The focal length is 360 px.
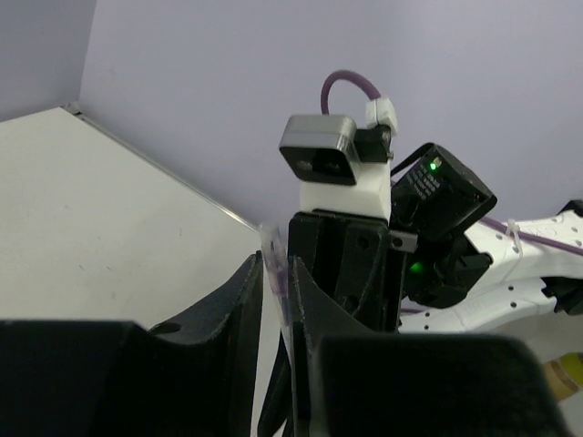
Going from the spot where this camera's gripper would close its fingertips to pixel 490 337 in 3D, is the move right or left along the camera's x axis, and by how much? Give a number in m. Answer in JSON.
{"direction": "right", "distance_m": 0.025}

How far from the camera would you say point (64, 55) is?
0.675m

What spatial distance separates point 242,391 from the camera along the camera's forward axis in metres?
0.092

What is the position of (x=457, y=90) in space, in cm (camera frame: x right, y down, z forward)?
(28.4, -22.1, 59.9)

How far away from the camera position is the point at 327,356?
0.034 meters

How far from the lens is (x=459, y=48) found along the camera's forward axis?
56.9 centimetres

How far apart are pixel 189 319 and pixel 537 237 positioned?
1.316ft

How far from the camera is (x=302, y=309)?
0.089m

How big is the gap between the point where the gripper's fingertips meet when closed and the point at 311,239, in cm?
6.5

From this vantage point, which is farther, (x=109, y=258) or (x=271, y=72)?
(x=271, y=72)

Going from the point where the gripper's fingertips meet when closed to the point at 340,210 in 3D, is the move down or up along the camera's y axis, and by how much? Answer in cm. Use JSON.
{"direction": "up", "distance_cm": 2.4}

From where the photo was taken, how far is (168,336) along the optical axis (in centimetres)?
6.8

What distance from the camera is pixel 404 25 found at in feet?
1.876

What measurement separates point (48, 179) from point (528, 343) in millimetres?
1112

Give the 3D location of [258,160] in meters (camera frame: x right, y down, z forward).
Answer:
(-0.067, -0.127, 0.751)

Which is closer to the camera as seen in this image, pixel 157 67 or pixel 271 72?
pixel 271 72

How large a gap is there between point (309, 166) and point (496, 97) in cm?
53.1

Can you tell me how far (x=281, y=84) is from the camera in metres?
0.663

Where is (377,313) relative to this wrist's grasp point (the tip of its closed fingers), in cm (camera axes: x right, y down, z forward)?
(5.6, 3.6, 5.7)

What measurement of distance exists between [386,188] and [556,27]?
0.531m

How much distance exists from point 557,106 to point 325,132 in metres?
0.582

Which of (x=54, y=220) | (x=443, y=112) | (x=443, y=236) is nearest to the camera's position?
(x=443, y=236)

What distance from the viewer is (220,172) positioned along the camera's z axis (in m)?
0.785

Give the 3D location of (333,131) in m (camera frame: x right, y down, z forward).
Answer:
(0.024, -0.049, 0.195)

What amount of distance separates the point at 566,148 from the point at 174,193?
0.720 meters

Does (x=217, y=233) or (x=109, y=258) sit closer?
(x=109, y=258)

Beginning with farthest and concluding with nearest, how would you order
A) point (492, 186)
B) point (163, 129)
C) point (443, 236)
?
point (163, 129)
point (492, 186)
point (443, 236)
